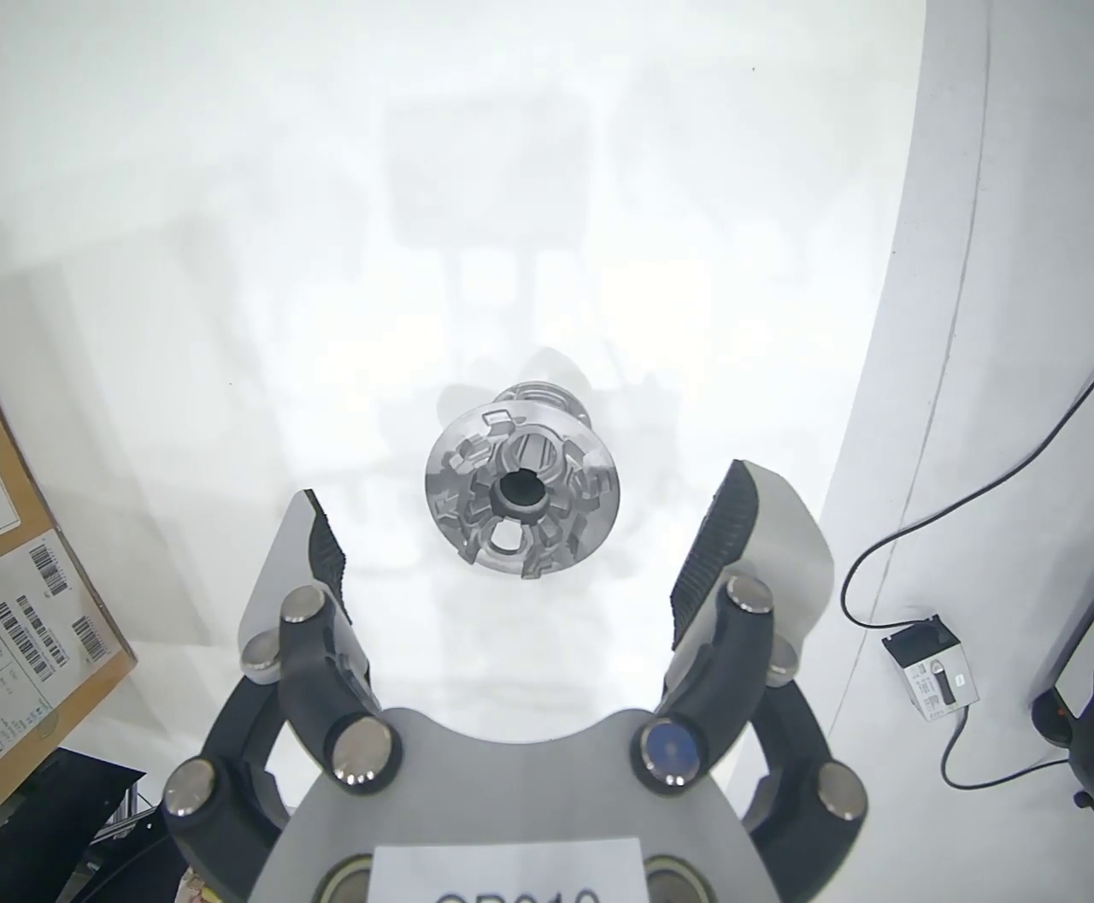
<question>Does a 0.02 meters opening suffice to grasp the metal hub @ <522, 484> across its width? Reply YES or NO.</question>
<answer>NO.</answer>
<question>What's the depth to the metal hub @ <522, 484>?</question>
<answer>122 millimeters.</answer>
